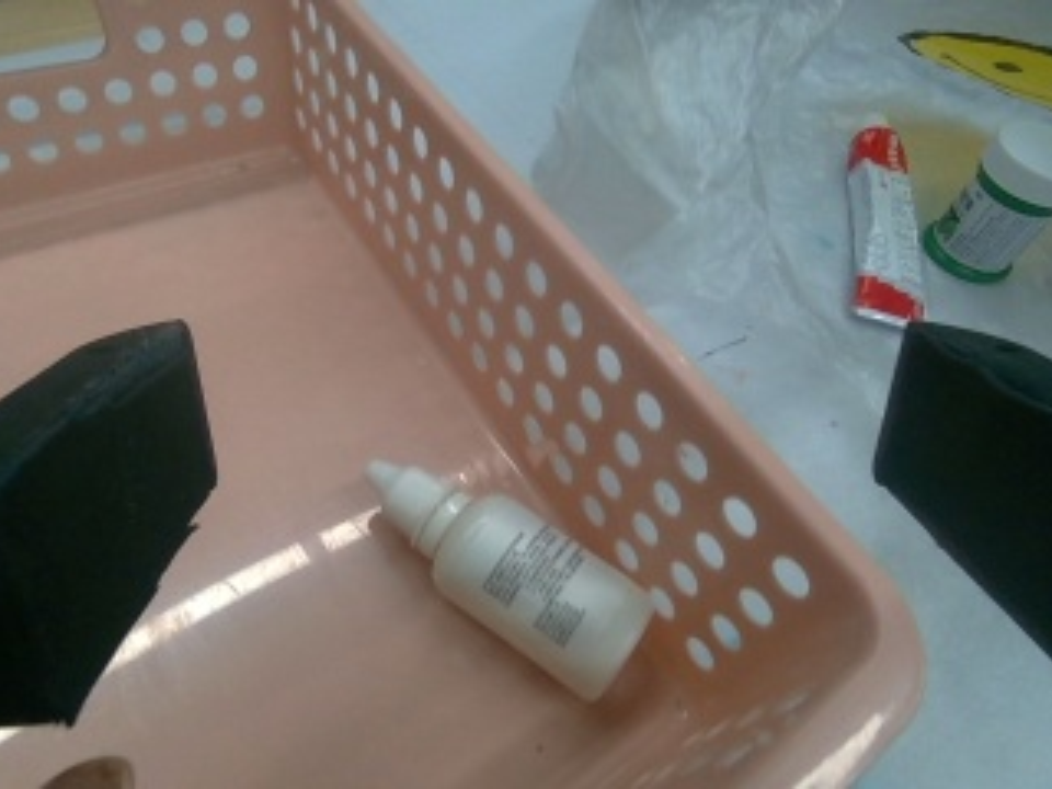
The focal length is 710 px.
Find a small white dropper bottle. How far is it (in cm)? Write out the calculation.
Pixel: (553, 599)
Opposite edges: (370, 464), (626, 654)
Span in pixels = √((626 - 370)² + (654 - 464)²) = 319 px
Actual span ≈ 8.3 cm
Distance from the camera = focal length · actual span / span in pixels = 710 · 8.3 / 319 = 18.5 cm
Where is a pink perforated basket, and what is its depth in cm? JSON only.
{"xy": [231, 179], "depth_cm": 28.1}
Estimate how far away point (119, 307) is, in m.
0.239
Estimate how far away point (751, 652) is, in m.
0.158
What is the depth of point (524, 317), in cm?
19.0
